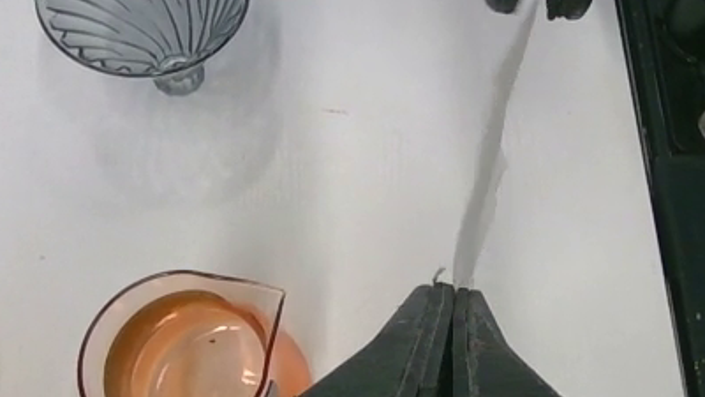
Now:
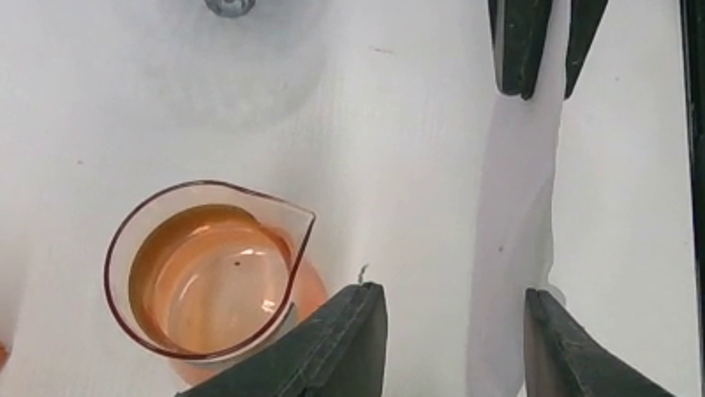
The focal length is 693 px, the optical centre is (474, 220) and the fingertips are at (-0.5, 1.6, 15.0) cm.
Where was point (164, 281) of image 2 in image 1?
[140, 370]
